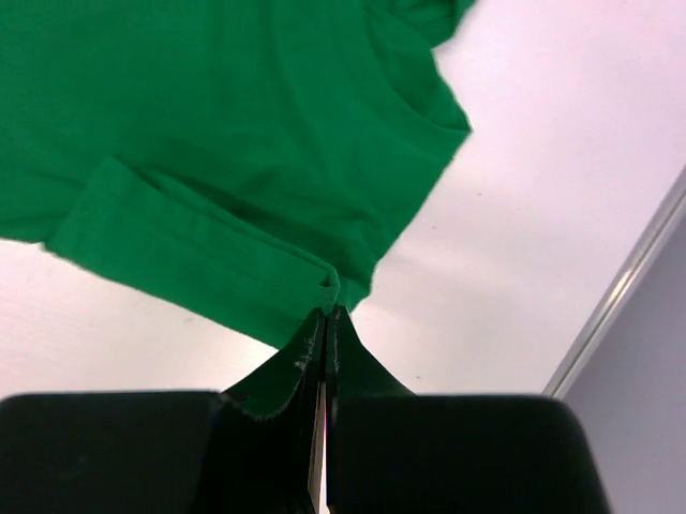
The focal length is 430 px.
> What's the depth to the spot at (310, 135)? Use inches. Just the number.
10.0
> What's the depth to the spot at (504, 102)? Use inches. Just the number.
10.7
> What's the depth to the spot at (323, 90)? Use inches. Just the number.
9.8
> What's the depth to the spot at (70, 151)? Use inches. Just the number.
9.6
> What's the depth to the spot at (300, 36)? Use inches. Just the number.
9.4
